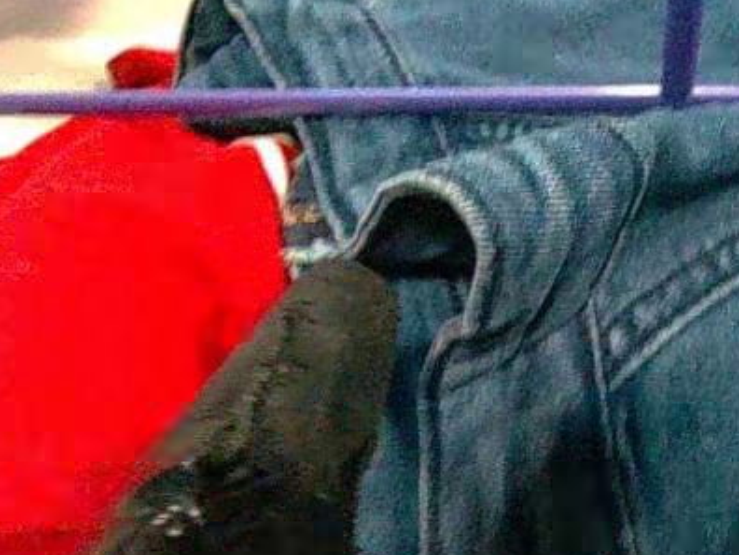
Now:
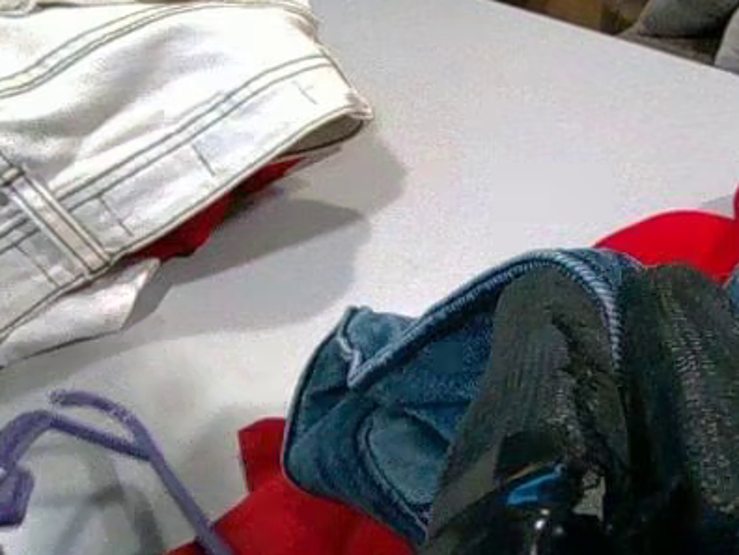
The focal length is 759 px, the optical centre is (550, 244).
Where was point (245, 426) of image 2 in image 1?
[114, 56]
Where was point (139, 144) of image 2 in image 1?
out of view
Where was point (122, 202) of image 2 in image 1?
out of view
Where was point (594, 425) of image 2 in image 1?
on the gripper
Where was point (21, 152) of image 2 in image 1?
out of view
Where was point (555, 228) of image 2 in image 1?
out of view
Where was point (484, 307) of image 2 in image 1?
on the gripper
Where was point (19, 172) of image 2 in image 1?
out of view
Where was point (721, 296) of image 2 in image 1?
on the gripper
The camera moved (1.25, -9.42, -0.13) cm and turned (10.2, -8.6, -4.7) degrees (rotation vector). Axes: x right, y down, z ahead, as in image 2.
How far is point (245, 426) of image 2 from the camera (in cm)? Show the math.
In image 1: (114, 56)
Lens distortion: small
With the camera's turn undone = (114, 56) rotated by (-10.2, 8.6, 4.7) degrees = (274, 176)
Parallax in y = 176 − 426 = -250 px
Pixels from centre = 176 − 244 = -68 px
Depth = (focal length × move down − pixels from centre × move ahead) ÷ parallax = (759 × (-9.42) − (-68) × (-0.13)) ÷ (-250) = (-7149.78 − 8.84) ÷ (-250) = -7158.62 ÷ (-250) = 28.6 cm
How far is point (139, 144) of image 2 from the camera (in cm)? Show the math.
In image 1: out of view, so can't triangulate
Depth ≈ 33.6 cm
